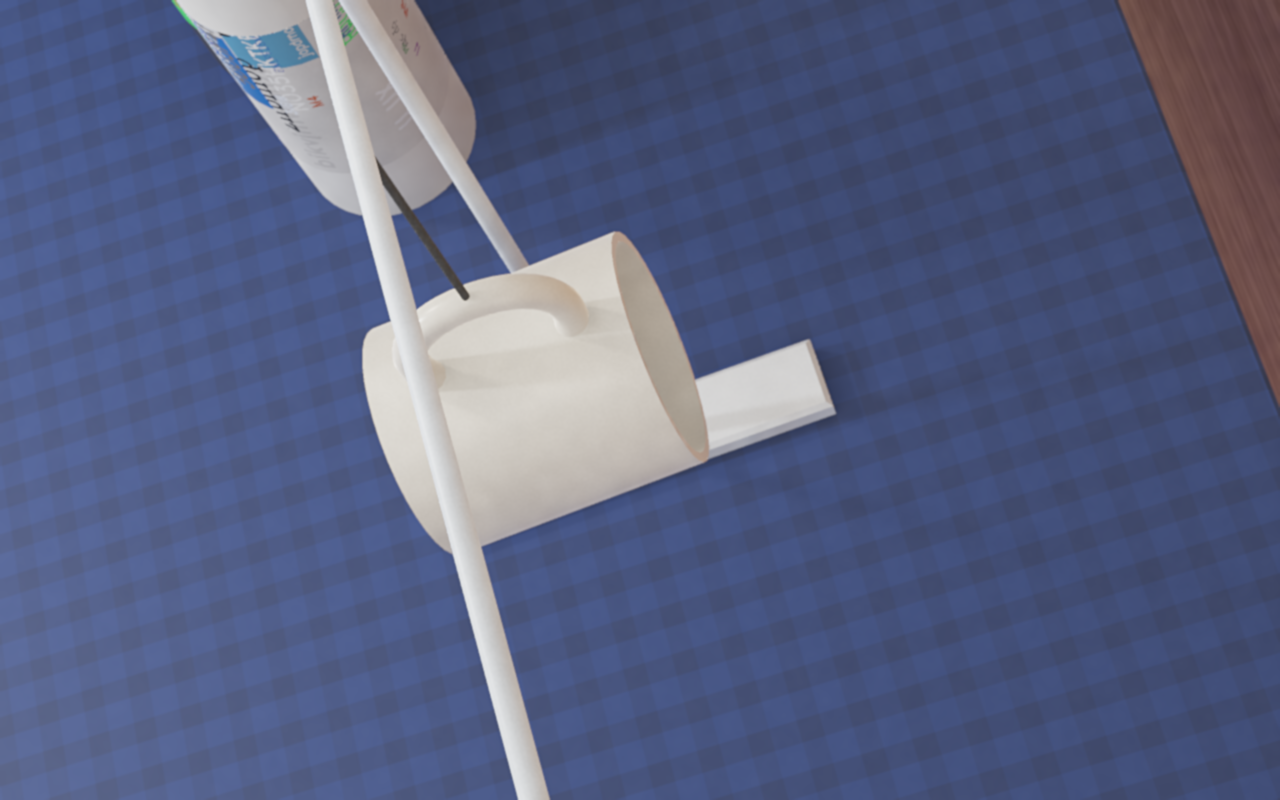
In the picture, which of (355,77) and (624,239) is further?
(355,77)

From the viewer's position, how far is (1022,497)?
2.954ft

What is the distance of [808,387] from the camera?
923mm

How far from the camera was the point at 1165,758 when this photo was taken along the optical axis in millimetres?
853

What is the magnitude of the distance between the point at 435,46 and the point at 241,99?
0.402 feet

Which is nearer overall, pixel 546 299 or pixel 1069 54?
pixel 546 299

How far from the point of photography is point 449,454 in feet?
1.723

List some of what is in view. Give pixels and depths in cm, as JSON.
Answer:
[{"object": "mug", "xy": [543, 391], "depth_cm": 67.5}]

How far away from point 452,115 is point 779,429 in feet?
0.632

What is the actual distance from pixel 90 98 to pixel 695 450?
460 mm

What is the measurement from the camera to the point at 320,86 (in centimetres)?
90.7

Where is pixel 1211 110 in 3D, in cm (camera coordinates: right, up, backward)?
(33.4, 16.9, -139.7)

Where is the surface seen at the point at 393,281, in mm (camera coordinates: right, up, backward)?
(-56, 27, -543)

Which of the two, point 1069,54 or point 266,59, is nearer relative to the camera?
point 266,59

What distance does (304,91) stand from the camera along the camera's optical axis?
2.982ft

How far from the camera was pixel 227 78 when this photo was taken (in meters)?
1.050

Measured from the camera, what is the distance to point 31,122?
106.4cm

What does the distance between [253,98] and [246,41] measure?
0.059 meters
